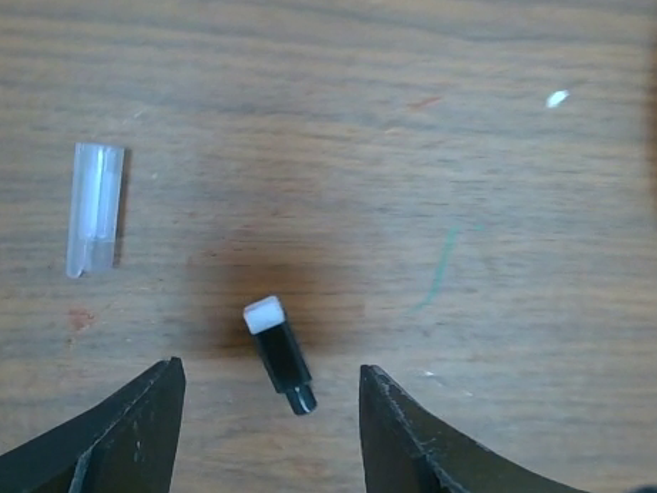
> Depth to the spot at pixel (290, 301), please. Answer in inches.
About 7.2 in.
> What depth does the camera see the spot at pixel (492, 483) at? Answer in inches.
About 2.8 in.
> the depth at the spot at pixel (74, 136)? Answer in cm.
About 17.0 cm.
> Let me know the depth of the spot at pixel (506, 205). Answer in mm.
About 186 mm.
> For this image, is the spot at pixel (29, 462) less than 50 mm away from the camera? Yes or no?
No.
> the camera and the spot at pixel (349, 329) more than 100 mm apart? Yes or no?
Yes.
